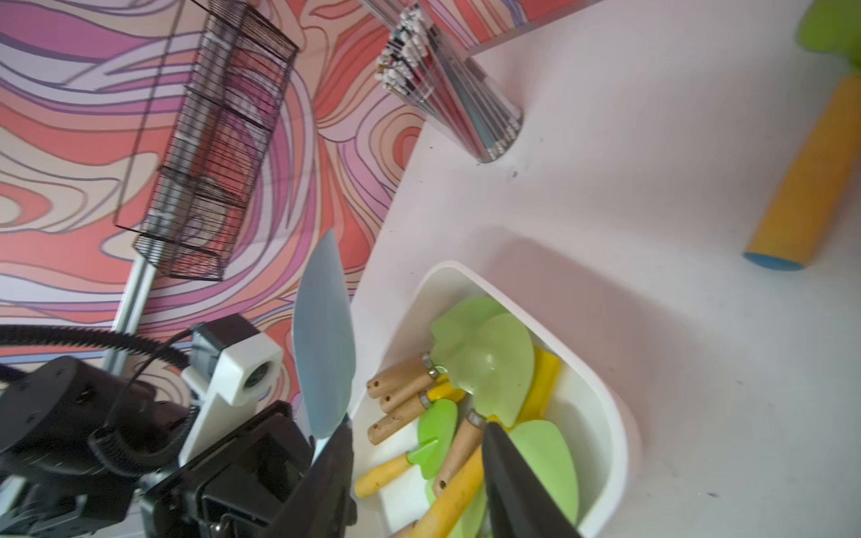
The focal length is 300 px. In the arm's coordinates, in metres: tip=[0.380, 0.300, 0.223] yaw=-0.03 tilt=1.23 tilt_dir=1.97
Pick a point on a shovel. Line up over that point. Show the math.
Shovel: pixel (437, 423)
Where the gripper would land: (645, 462)
Gap right in the picture ≈ -0.192 m
Gap up in the picture ≈ 0.039 m
Picture right, in the arm's axes = (cos(yaw), sin(yaw)) = (cos(-0.03), sin(-0.03)) = (1.000, -0.030)
Picture up, in the arm's axes = (-sin(yaw), cos(yaw)) = (0.030, 1.000)
Move = gap right × picture right + gap up × picture up = -0.192 × (1.000, -0.030) + 0.039 × (0.030, 1.000) = (-0.191, 0.045) m
Goal = tip + move = (0.380, 0.300) + (-0.191, 0.045) = (0.189, 0.345) m
Distance to move = √((-0.191)² + 0.045²) = 0.196 m
Lined up to begin with (within 0.02 m)? 0.196 ≥ 0.02, so no
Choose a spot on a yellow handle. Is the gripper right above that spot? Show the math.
Yellow handle: pixel (381, 475)
Where the gripper would land: (645, 462)
Gap right in the picture ≈ -0.291 m
Gap up in the picture ≈ -0.010 m
Picture right, in the arm's axes = (cos(yaw), sin(yaw)) = (cos(-0.03), sin(-0.03)) = (1.000, -0.030)
Picture up, in the arm's axes = (-sin(yaw), cos(yaw)) = (0.030, 1.000)
Move = gap right × picture right + gap up × picture up = -0.291 × (1.000, -0.030) + (-0.010) × (0.030, 1.000) = (-0.291, -0.001) m
Goal = tip + move = (0.380, 0.300) + (-0.291, -0.001) = (0.089, 0.299) m
Distance to move = √((-0.291)² + (-0.001)²) = 0.291 m
Lined up (within 0.02 m)? 0.291 ≥ 0.02, so no
